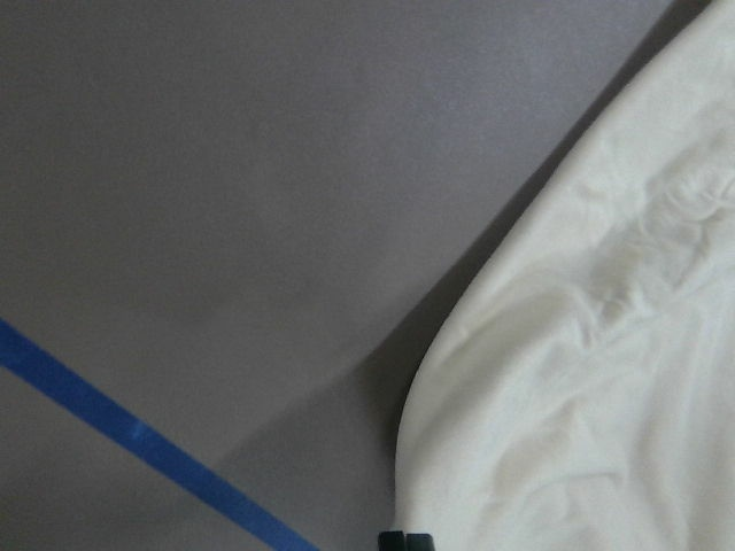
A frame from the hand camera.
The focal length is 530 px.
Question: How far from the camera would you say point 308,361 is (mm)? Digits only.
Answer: 194

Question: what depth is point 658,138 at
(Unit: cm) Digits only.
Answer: 24

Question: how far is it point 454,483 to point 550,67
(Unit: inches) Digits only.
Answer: 7

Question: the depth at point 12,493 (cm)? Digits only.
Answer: 16

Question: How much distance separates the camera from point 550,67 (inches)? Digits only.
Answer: 8

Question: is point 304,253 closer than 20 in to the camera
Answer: Yep.

